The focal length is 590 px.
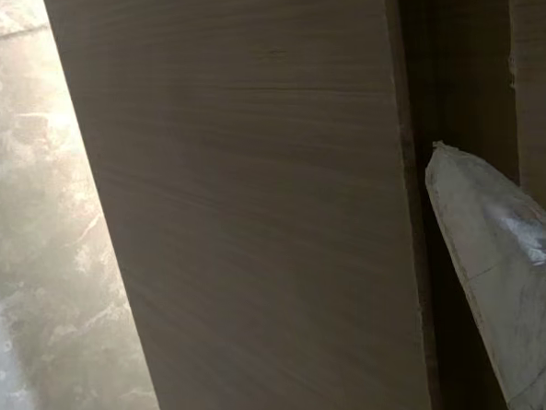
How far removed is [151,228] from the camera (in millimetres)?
331

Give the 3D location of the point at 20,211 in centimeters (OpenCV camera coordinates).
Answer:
(-24.7, 0.6, 54.7)

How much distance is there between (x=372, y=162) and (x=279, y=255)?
0.066m

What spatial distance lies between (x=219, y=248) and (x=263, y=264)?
0.035 meters

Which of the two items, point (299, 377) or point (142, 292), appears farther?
point (142, 292)

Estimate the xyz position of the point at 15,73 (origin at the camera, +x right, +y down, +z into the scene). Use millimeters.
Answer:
(-240, -124, 518)

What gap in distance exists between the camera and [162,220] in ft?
1.020

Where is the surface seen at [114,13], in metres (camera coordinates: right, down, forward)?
(-0.074, -0.090, 0.268)

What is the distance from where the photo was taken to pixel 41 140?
54.7 cm

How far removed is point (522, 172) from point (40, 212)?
1.664ft

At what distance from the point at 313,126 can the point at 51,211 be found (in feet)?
1.489

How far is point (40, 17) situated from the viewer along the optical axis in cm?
52.4

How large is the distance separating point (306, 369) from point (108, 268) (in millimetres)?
440

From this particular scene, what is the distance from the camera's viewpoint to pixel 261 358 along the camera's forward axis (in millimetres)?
261

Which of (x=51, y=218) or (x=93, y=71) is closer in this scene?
(x=93, y=71)

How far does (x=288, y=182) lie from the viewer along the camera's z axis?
0.200 metres

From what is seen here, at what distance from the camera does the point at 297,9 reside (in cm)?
17.0

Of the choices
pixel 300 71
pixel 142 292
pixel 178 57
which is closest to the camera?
pixel 300 71

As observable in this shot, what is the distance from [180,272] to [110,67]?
0.369 ft

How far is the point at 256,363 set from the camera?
0.266 metres

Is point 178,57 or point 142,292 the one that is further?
point 142,292

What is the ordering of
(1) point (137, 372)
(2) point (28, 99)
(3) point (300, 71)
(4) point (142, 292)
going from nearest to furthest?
(3) point (300, 71)
(4) point (142, 292)
(2) point (28, 99)
(1) point (137, 372)

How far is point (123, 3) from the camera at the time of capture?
0.257m
